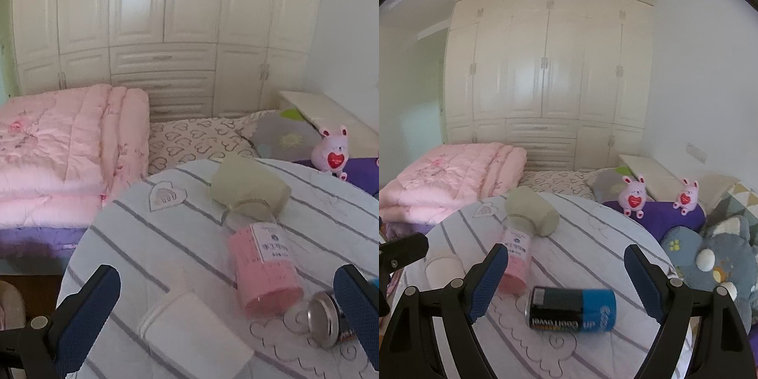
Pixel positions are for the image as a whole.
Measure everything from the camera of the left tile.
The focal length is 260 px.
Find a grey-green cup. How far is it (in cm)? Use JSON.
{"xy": [250, 185], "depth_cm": 34.5}
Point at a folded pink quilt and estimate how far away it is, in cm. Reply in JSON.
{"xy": [34, 164], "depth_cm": 66.3}
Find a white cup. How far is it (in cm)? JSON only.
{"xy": [195, 338], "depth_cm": 19.2}
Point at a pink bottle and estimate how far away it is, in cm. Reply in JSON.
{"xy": [264, 267], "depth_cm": 24.8}
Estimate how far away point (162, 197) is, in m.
0.394
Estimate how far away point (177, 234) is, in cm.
34.2
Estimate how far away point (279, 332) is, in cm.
24.9
